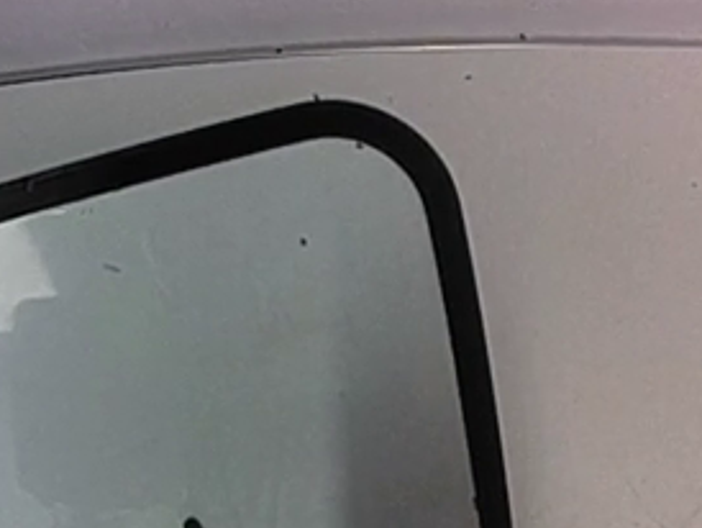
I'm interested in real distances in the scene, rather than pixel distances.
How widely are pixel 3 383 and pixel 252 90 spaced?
379 mm

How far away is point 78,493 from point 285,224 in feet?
0.18

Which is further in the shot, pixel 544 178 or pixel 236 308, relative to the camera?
pixel 544 178

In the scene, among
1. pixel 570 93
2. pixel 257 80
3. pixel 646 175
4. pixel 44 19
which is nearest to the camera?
pixel 646 175

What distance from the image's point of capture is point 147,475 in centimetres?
13.4

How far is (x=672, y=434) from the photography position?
0.31 meters

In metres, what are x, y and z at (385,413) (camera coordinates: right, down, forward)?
(0.006, 0.024, 0.139)

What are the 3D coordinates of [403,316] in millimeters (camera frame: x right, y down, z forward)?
(8, 8, 136)

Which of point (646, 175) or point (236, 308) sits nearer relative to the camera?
point (236, 308)

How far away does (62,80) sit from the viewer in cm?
51.2

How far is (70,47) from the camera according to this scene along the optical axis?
0.57 m

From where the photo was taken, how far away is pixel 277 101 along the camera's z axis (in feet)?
1.57

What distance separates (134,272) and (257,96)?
36.7 cm

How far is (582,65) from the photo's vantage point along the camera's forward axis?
0.48m

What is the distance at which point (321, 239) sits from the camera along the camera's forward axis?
5.20 inches

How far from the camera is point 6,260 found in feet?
0.41

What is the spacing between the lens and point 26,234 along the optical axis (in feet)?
0.41

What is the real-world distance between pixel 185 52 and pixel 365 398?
0.47m

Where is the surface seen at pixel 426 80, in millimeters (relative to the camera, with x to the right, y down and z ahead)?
(43, -101, 482)

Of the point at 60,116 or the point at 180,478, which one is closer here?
the point at 180,478

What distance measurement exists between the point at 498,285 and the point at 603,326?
0.05 meters

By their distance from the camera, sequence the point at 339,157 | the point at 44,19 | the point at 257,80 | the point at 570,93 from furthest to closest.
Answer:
the point at 44,19
the point at 257,80
the point at 570,93
the point at 339,157

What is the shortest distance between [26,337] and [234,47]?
1.523ft
